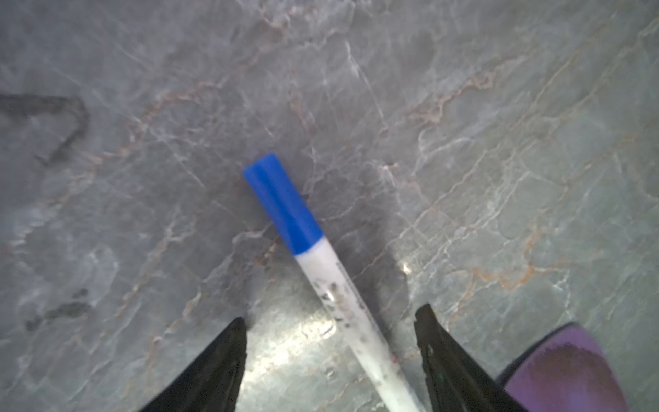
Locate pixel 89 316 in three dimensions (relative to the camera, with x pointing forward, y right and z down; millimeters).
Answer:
(92, -98, 44)

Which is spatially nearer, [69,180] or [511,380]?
[69,180]

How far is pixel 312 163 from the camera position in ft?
0.29

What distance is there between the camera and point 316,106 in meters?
0.09

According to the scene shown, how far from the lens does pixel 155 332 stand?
0.314 ft

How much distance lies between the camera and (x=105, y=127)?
0.268ft

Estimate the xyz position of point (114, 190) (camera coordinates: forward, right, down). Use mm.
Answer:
(85, -81, -3)

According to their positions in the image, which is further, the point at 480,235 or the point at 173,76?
the point at 480,235

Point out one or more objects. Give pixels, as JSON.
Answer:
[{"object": "blue cap", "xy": [285, 203]}]

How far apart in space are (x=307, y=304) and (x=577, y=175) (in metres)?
0.13

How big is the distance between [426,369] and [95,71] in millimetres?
154

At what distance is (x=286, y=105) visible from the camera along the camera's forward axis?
8.6cm

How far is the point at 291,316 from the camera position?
0.10 m

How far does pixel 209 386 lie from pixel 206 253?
0.04 m

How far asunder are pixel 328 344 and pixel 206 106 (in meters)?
0.10

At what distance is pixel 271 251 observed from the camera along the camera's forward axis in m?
0.09

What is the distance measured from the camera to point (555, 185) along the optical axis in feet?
0.33
